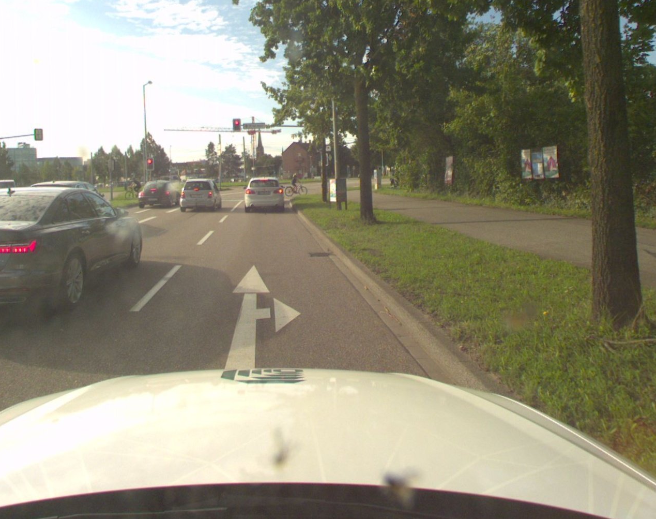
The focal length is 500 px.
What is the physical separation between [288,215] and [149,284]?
43.3 feet

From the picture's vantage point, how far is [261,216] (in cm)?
1982

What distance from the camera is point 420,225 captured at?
13523 millimetres

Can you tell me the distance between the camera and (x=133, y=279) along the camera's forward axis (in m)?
7.65

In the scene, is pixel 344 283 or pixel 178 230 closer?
pixel 344 283

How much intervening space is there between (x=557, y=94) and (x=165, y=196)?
1869 centimetres

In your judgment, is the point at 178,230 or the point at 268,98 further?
the point at 268,98

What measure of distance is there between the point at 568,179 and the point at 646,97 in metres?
2.65

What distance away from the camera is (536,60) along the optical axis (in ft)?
22.6

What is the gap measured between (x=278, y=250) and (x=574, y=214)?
7.43m

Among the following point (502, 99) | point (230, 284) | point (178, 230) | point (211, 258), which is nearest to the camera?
point (230, 284)

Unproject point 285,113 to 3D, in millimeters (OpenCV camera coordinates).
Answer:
(-2322, -7386, 25047)

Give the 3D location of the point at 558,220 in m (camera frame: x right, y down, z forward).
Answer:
(5.26, -0.97, 12.68)

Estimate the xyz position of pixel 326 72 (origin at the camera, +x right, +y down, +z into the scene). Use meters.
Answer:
(-0.11, -5.34, 14.12)

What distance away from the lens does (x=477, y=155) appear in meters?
19.4

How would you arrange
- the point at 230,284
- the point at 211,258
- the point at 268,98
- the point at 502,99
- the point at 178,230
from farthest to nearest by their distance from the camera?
1. the point at 268,98
2. the point at 502,99
3. the point at 178,230
4. the point at 211,258
5. the point at 230,284

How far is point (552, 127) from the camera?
15.3 meters

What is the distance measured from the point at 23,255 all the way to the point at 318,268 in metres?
5.01

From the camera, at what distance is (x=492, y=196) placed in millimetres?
18136

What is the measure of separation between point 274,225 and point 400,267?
9452 mm

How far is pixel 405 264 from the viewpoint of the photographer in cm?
808

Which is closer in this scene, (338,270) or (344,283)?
(344,283)

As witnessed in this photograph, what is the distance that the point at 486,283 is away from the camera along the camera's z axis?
6.64m
